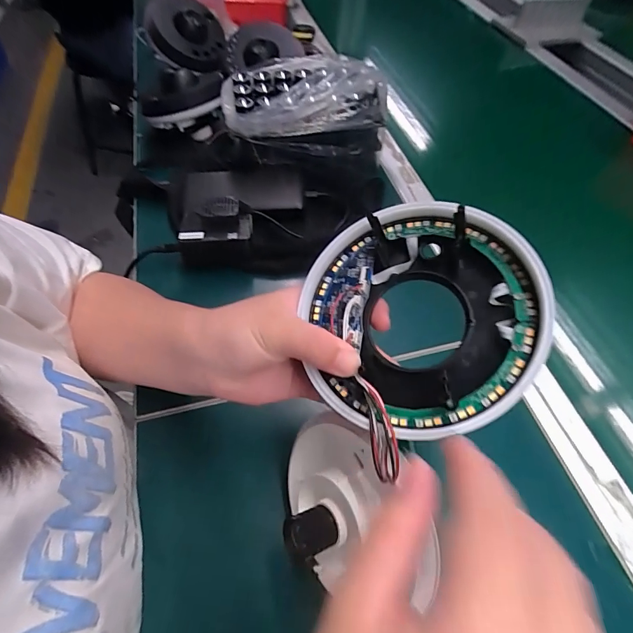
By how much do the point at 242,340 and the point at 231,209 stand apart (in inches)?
10.03

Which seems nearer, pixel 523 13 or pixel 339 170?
pixel 339 170

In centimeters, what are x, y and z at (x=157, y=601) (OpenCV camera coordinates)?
(-12.0, 21.4, 28.8)

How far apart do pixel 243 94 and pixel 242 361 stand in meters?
0.38

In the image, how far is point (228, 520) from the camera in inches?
12.67

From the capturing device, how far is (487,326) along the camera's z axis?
0.698 feet

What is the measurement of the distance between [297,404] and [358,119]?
359 mm

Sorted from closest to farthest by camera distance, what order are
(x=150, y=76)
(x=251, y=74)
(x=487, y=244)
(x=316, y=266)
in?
1. (x=487, y=244)
2. (x=316, y=266)
3. (x=251, y=74)
4. (x=150, y=76)

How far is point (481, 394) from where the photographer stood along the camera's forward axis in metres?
0.19

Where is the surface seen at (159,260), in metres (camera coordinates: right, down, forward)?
(-0.181, -0.064, 0.441)

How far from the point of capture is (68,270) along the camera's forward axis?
31.8 cm

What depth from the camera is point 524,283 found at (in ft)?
0.67

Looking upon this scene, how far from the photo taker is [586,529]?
11.91 inches

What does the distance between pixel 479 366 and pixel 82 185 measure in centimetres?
193.6

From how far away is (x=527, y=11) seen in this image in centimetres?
79.3

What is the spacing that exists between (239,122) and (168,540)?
0.44 metres

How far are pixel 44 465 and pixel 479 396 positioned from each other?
22.6 centimetres

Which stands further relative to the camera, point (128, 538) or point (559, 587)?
point (128, 538)

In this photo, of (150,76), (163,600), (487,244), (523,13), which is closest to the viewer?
(487,244)

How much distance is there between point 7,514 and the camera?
182 millimetres

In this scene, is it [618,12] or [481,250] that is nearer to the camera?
[481,250]

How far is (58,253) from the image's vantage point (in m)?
0.32

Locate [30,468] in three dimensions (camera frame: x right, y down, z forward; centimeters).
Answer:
(-14.4, 7.6, 19.2)
